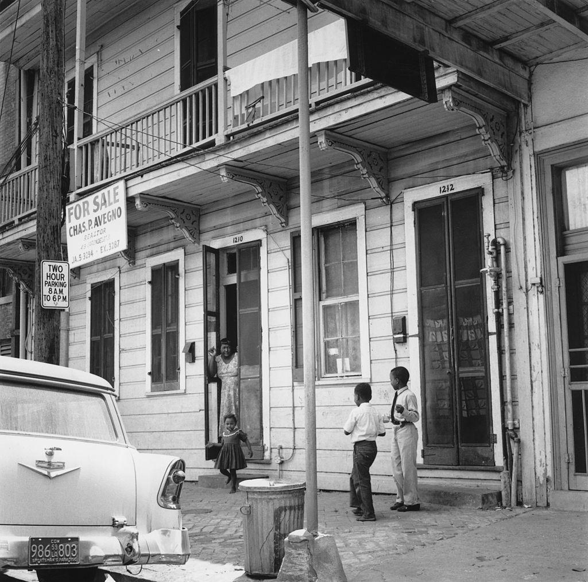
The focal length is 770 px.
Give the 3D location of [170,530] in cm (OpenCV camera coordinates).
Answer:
(-85, 166, 534)

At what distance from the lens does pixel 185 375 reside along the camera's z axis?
13.0 meters

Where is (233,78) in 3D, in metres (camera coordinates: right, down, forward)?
(-0.81, -2.84, 10.30)

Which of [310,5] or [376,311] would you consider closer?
[310,5]

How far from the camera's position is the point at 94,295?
15422 mm

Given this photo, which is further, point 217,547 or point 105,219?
point 105,219

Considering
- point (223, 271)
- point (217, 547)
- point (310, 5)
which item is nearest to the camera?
point (310, 5)

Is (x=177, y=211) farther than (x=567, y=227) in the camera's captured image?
Yes

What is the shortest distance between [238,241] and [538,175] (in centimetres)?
517

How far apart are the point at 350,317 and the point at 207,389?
305 cm

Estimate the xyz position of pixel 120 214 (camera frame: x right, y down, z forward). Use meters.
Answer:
(-2.39, -1.05, 10.59)

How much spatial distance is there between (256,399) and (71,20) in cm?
858

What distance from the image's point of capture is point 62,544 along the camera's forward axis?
480 cm

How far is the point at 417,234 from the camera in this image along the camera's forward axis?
9.91m

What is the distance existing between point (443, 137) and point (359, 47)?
11.2 ft

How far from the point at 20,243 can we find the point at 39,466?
11376mm

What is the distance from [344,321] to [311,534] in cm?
529

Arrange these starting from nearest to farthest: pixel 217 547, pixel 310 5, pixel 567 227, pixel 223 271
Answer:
pixel 310 5, pixel 217 547, pixel 567 227, pixel 223 271

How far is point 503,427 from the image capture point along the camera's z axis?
346 inches

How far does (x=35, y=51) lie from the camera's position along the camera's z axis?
54.5ft

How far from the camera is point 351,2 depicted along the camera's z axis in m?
6.34

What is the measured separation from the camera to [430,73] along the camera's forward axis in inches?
290

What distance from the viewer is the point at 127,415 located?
14219 mm
